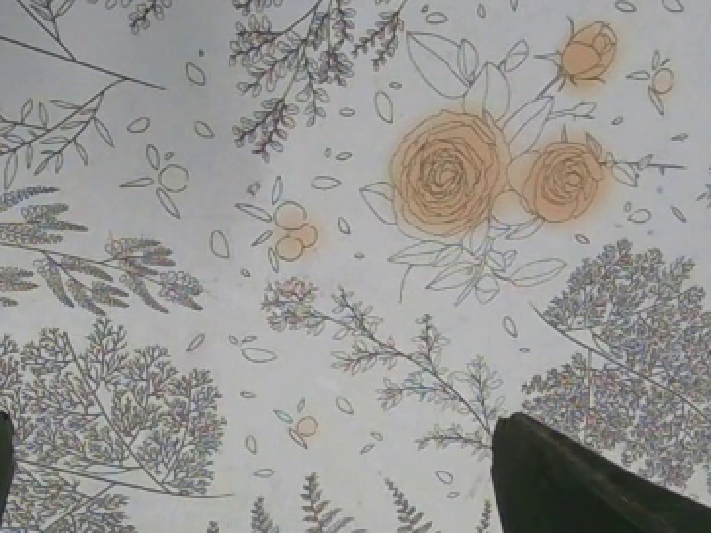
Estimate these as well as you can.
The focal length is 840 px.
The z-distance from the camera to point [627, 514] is 10 cm.
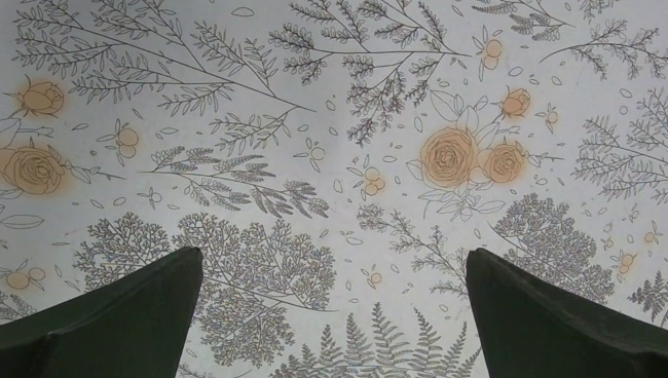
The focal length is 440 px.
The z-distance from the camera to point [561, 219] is 31 cm.
